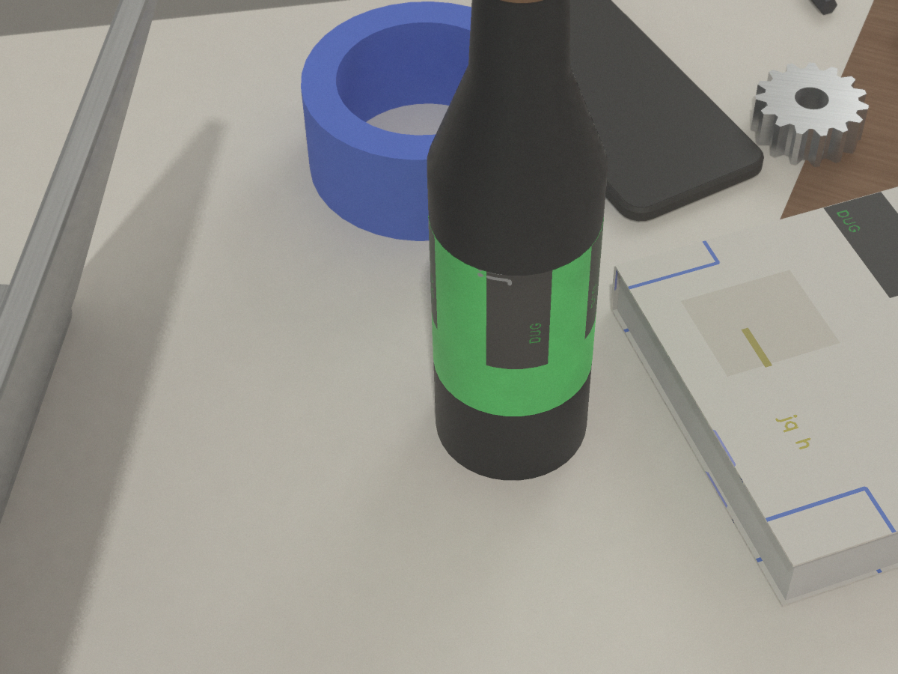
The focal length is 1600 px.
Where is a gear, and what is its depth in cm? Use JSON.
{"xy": [809, 114], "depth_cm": 72.0}
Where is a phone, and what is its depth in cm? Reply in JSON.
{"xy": [652, 118], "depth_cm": 73.7}
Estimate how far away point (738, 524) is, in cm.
59.7
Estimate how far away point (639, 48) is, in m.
0.770
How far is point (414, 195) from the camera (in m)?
0.677
